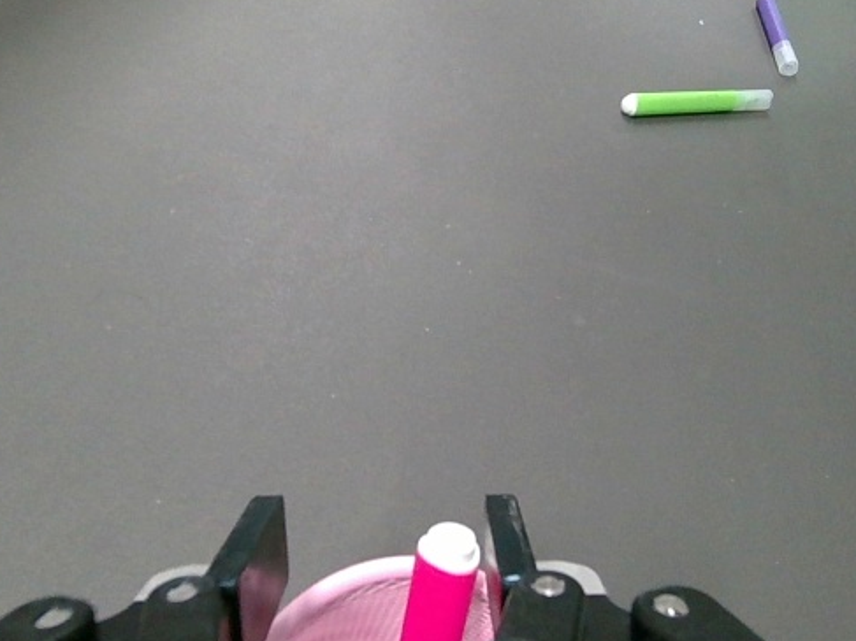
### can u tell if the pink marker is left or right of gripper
right

